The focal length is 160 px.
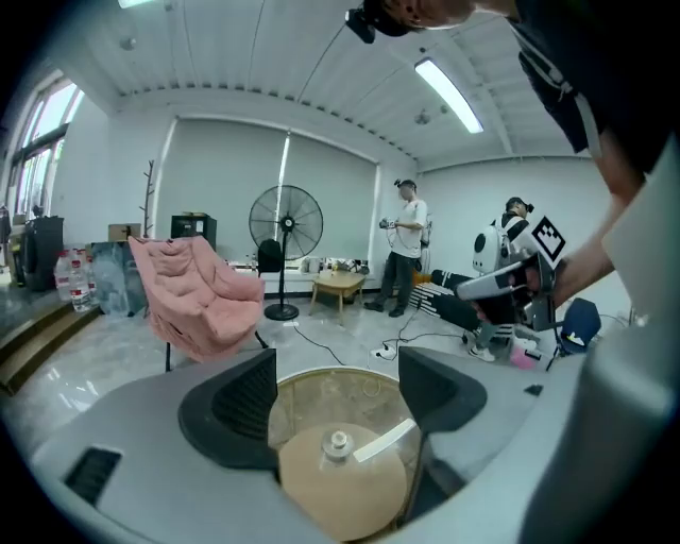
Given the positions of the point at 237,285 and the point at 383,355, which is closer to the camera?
the point at 237,285

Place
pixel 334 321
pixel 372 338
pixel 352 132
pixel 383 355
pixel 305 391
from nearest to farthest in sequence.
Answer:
pixel 305 391, pixel 383 355, pixel 372 338, pixel 334 321, pixel 352 132

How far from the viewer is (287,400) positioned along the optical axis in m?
0.439

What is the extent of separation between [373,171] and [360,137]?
2.377ft

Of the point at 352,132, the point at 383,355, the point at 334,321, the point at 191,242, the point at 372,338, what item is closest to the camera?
the point at 191,242

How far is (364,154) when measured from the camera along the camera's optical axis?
8.487 feet

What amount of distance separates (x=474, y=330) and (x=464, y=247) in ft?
5.154

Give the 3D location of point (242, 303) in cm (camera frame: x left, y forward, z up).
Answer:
(67.8, 101.0, -21.7)

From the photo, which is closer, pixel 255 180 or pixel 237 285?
pixel 237 285

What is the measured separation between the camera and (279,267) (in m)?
2.301

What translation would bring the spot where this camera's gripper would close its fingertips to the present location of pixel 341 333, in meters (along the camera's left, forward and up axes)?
(-0.008, 1.539, -0.597)

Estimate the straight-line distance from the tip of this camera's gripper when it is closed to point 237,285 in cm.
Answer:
119.3

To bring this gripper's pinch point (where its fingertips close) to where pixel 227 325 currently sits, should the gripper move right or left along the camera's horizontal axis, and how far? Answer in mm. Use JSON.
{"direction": "left", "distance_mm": 612}

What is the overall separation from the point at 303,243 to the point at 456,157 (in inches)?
130.66

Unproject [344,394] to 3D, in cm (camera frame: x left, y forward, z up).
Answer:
(-1.7, 50.6, -45.1)

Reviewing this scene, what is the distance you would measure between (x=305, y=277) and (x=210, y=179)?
2031mm

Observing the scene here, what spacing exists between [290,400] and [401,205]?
3.593 metres

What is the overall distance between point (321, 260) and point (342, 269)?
0.425m

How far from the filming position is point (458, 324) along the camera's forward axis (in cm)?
197.5

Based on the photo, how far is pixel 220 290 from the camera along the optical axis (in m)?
1.023

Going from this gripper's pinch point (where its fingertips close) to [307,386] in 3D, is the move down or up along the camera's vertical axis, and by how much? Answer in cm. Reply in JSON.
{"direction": "down", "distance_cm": 35.0}

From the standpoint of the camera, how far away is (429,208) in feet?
10.184

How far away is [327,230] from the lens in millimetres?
2716

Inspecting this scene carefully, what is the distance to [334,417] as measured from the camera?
453mm

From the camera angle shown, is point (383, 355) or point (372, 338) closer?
point (383, 355)

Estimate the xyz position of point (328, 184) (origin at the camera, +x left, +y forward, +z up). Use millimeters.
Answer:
(192, 2543, 1509)

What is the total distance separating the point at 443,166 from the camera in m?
2.577
